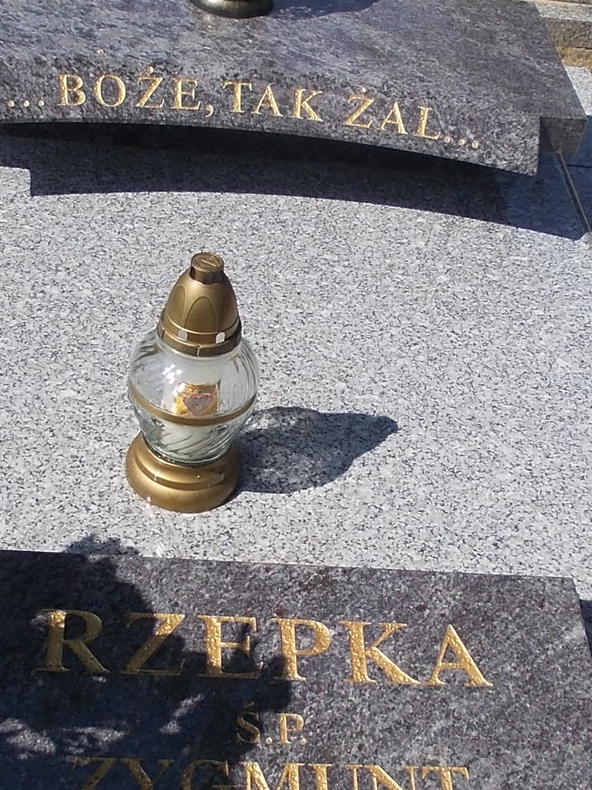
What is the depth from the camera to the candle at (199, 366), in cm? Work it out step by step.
Opposite edges: (208, 252), (178, 512)
Actual size across the line of sight ≈ 24.5 cm
Apparent size = √((208 - 178)² + (512 - 252)²) = 262 px
Focal length ≈ 1250 px
Depth = focal length × actual size / apparent size = 1250 × 24.5 / 262 = 116.9 cm
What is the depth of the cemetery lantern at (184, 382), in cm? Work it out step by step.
Opposite edges: (198, 252), (188, 512)
Actual size across the line of sight ≈ 24.4 cm
Apparent size = √((198 - 188)² + (512 - 252)²) = 260 px
Depth = focal length × actual size / apparent size = 1250 × 24.4 / 260 = 117.3 cm
